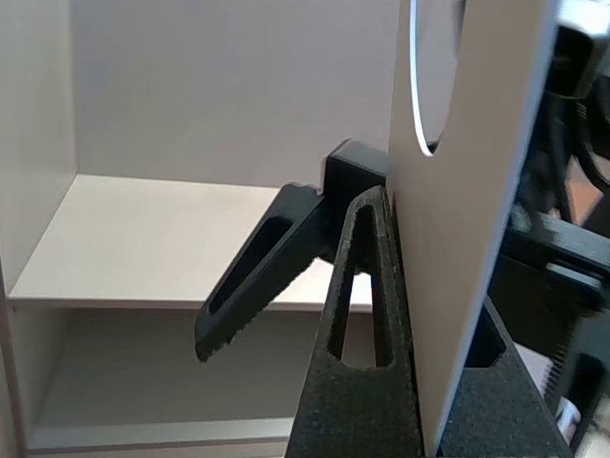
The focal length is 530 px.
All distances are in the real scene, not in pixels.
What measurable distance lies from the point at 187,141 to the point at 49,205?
0.31 metres

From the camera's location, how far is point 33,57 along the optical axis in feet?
2.75

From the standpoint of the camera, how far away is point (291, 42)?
3.523 feet

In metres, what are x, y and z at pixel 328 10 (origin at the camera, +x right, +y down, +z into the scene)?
(0.049, -0.433, 1.051)

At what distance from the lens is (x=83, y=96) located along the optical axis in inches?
42.49

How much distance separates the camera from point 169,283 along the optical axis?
917mm

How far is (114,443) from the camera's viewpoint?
3.229ft

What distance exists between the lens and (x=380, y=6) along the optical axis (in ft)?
3.48

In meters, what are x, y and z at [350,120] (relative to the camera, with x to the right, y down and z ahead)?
(0.103, -0.239, 1.178)

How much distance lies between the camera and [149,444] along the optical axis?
1010 mm

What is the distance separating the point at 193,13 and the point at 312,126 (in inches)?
12.93

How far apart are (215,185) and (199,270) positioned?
31.3cm

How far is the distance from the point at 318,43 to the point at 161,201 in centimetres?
45.8

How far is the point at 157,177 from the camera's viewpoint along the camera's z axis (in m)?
1.19

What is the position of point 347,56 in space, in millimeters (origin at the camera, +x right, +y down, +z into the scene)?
(90, -358, 1104)

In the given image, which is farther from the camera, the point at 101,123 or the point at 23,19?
the point at 101,123

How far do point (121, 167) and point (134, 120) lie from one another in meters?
0.11

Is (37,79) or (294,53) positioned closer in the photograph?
(37,79)

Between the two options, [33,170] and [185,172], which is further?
[185,172]

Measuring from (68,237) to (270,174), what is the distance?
0.44m

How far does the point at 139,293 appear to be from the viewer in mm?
879
